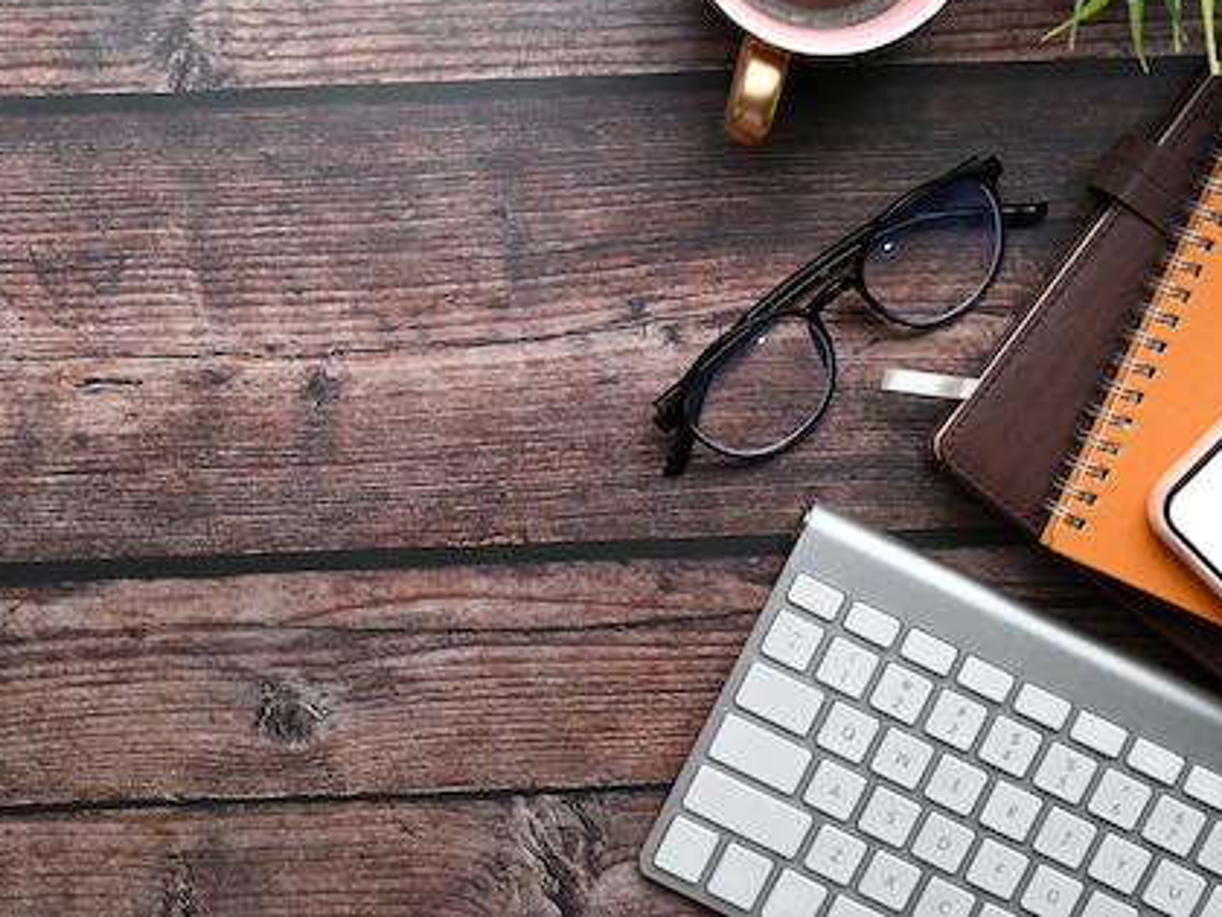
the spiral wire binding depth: 74.0 cm
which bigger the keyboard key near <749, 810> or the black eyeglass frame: the black eyeglass frame
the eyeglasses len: 13.8 cm
